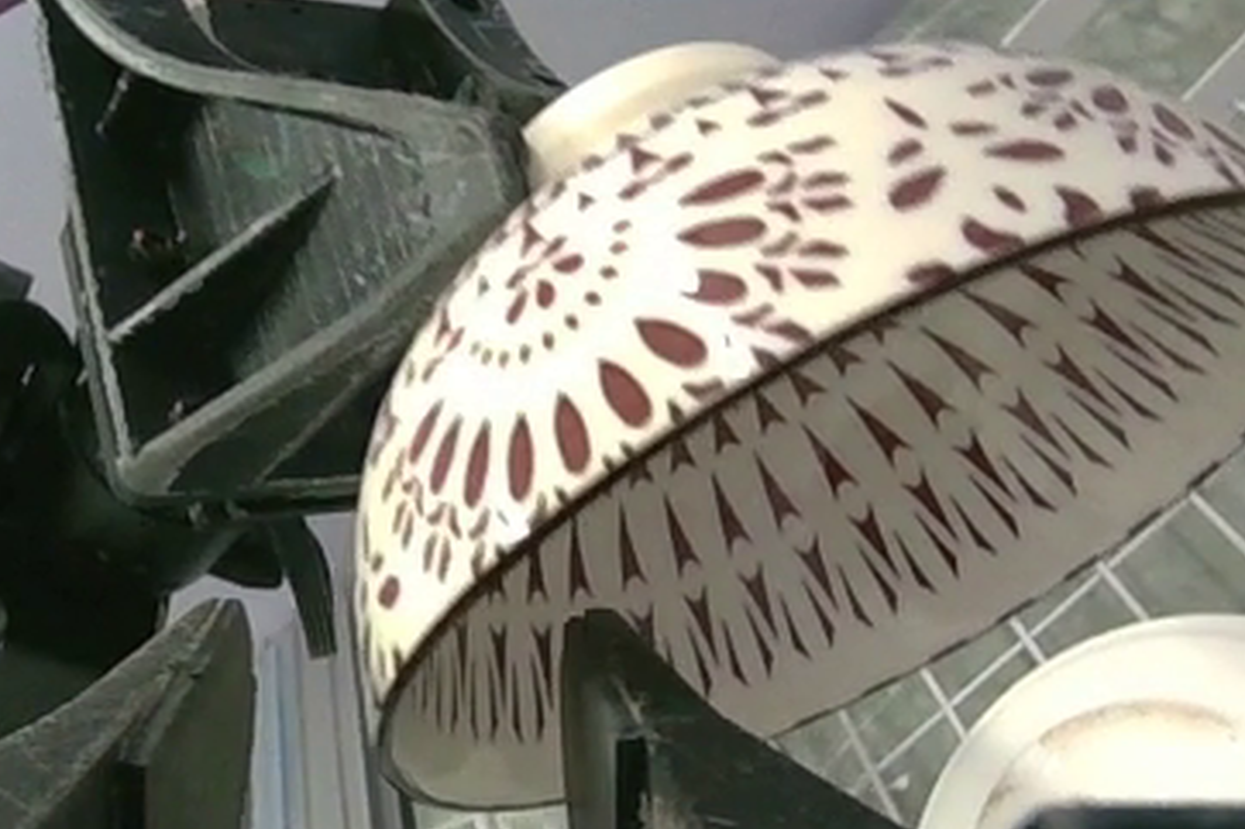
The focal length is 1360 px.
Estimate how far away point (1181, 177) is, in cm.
10.3
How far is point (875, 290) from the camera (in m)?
0.098
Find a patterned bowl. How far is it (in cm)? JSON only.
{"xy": [909, 300], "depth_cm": 9.8}
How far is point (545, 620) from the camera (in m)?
0.181
